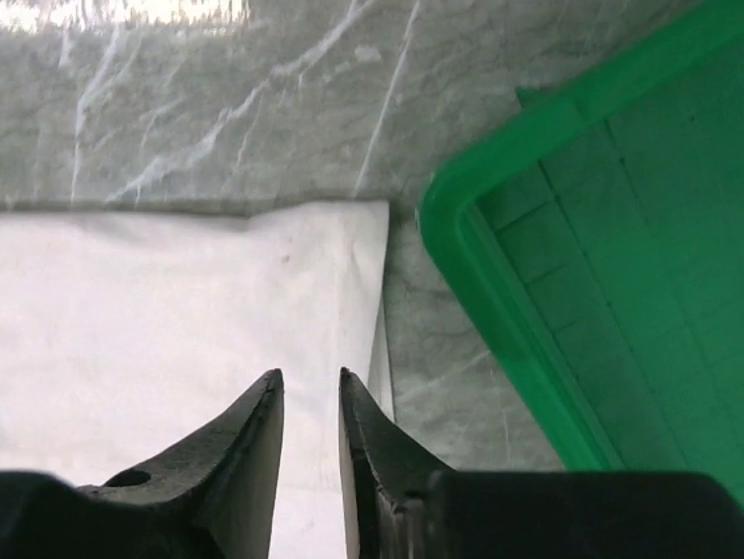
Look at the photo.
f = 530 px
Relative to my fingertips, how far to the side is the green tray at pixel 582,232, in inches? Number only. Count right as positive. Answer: +4.1
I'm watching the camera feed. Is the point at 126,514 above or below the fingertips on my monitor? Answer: below
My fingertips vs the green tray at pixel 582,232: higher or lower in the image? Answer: lower
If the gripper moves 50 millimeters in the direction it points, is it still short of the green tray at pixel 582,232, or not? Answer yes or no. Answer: yes
